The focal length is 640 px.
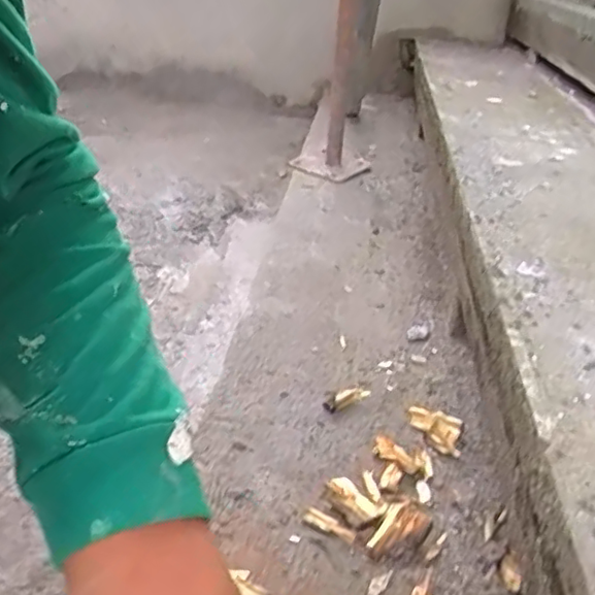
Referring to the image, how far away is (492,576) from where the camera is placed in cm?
44.2

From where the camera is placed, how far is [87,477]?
0.810 feet

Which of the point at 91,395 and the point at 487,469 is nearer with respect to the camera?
the point at 91,395

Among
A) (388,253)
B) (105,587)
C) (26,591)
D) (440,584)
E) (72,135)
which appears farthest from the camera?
(388,253)

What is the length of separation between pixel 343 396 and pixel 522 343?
20.9 centimetres

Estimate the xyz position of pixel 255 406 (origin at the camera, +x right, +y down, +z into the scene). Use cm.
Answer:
(-3.8, 9.9, 58.4)

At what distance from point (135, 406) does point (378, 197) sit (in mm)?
826

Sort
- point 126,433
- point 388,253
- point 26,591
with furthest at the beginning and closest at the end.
point 388,253 → point 26,591 → point 126,433

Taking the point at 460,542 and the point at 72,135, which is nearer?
the point at 72,135

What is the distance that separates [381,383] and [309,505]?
6.88 inches

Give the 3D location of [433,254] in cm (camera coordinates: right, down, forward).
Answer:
(19.3, -6.2, 90.7)

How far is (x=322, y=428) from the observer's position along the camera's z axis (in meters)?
0.567

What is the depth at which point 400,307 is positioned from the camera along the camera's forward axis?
0.762 metres

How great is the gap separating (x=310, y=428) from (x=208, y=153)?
1.046 metres

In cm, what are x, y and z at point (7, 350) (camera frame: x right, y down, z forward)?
(-12.4, 2.2, 27.5)

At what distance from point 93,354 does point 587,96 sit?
3.851 ft

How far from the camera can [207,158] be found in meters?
1.458

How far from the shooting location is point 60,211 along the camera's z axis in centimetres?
29.5

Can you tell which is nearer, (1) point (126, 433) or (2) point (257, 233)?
(1) point (126, 433)

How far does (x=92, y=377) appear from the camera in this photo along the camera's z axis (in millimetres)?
268

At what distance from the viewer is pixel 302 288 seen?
797 mm

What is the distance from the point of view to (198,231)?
1.082m

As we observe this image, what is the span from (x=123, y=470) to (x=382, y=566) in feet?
0.849
